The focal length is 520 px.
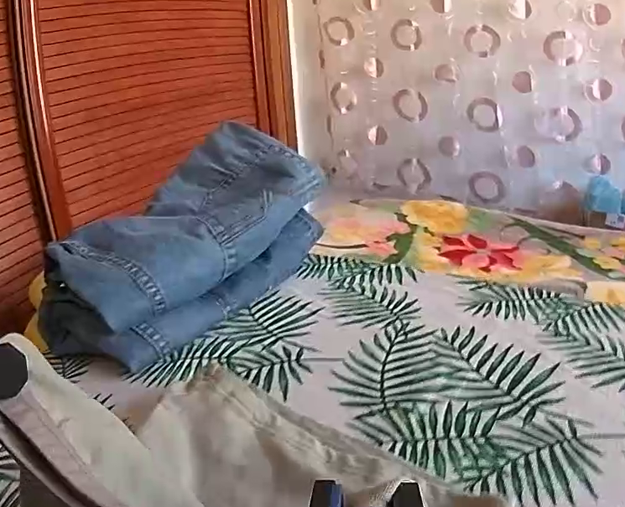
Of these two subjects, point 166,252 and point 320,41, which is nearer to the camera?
point 166,252

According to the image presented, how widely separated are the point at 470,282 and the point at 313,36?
2080 millimetres

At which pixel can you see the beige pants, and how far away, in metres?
[217,459], 0.259 metres

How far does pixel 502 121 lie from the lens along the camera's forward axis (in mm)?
1973

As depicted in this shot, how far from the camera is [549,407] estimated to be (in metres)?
0.30

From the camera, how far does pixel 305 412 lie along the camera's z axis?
1.058 ft

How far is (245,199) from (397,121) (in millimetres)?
1867

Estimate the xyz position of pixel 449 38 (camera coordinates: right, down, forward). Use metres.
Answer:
(0.523, -0.902, 1.972)

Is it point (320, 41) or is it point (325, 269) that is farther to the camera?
point (320, 41)

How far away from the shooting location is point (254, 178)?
0.51 metres

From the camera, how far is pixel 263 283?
1.536 feet

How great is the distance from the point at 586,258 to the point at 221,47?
1.03 meters

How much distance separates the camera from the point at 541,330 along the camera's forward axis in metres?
0.39

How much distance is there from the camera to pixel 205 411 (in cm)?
29.4

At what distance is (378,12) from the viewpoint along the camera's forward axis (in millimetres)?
2083

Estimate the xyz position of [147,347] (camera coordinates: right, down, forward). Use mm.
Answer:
(-127, 67, 382)

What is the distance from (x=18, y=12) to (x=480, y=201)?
1.84 metres

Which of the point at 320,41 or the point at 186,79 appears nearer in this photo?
the point at 186,79
